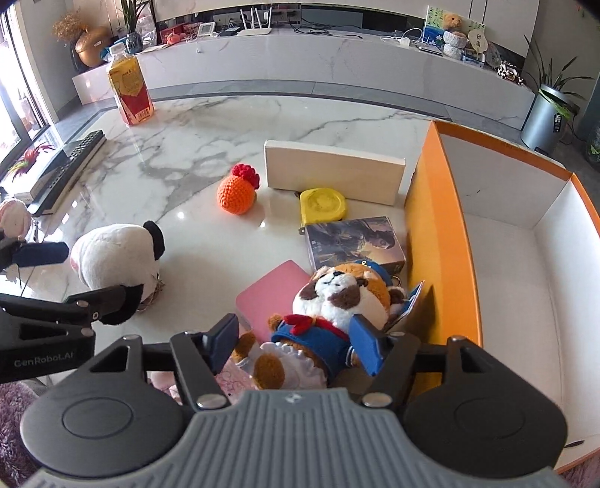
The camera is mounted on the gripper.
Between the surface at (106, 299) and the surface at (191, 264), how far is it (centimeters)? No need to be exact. Approximately 12 centimeters
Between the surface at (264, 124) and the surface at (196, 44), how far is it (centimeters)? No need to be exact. Approximately 146 centimeters
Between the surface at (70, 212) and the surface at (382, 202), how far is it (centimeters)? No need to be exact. Approximately 45 centimeters
